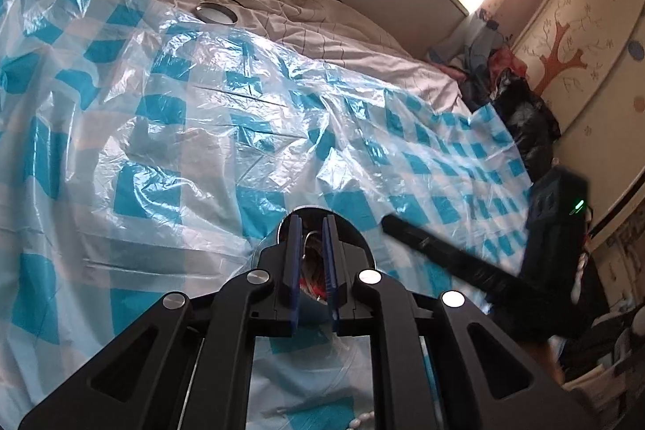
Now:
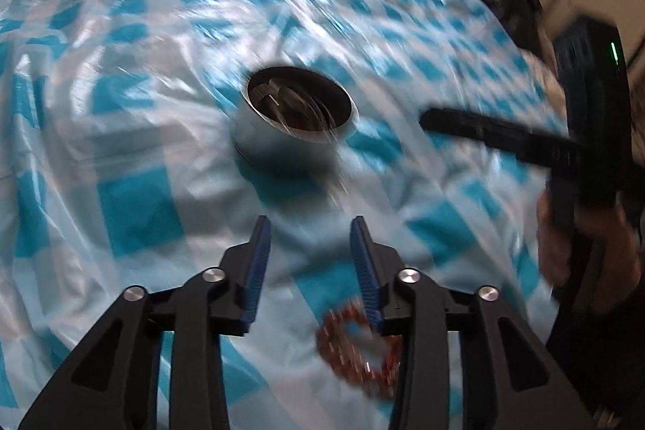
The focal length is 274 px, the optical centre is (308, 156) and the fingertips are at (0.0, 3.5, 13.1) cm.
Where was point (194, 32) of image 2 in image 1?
[232, 131]
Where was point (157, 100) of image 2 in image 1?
[184, 213]
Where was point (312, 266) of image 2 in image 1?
[305, 406]
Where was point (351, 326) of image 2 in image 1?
out of view
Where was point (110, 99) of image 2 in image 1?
[135, 198]
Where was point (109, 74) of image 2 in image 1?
[137, 161]
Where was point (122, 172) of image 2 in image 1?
[139, 287]
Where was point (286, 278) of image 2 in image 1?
[280, 412]
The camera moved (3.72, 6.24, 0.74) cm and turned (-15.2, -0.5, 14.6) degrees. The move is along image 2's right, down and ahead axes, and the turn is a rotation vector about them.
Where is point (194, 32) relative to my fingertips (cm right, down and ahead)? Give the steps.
Match in image 1: (232, 131)
Lens distortion: too large to triangulate
Depth ≈ 27.8 cm
Right of the camera ≈ -13.3 cm
Down from the camera ≈ -14.4 cm
From the fingertips = (right, down, depth) - fingertips = (-13.3, -14.4, 27.8) - (0.0, 3.5, 13.1) = (-13.3, -17.9, 14.7) cm
Would the fingertips close on that exact spot? no
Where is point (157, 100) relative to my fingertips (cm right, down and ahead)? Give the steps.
Match in image 1: (184, 213)
Lens distortion: too large to triangulate
Depth ≈ 20.1 cm
Right of the camera ≈ -12.6 cm
Down from the camera ≈ -4.6 cm
From the fingertips = (right, down, depth) - fingertips = (-12.6, -4.6, 20.1) - (0.0, 3.5, 13.1) = (-12.6, -8.1, 7.0) cm
Would the fingertips close on that exact spot? no
